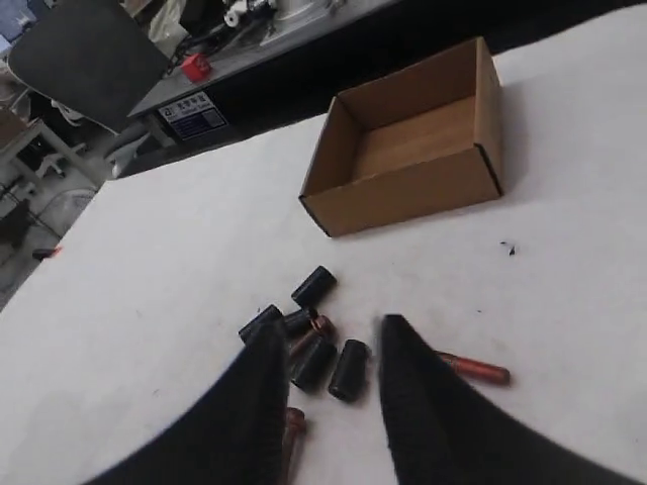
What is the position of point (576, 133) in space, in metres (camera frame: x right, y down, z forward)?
(0.171, -0.060, 0.345)

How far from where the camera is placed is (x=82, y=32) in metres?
1.502

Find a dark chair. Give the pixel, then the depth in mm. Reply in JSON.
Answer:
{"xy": [86, 52], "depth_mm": 1502}

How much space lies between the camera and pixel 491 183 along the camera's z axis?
33.4cm

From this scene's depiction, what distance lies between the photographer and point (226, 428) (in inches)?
2.76

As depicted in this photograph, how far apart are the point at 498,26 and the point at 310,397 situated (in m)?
0.534

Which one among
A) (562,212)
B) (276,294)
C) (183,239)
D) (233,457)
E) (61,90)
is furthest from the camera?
(61,90)

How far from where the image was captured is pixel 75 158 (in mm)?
2331

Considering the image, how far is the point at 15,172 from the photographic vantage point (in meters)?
2.833

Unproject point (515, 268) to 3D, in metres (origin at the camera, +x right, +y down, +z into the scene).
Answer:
(0.113, 0.028, 0.303)

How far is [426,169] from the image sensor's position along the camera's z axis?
0.333 m

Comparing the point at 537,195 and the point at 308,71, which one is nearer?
the point at 537,195

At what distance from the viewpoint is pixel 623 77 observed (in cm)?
36.5

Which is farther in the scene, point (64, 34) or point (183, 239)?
point (64, 34)

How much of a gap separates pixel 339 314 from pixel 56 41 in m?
1.481

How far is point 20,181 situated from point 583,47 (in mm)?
3129

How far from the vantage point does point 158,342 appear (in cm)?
43.6

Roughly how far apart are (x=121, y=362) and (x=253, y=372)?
16.03 inches

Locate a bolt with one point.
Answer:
(470, 371)
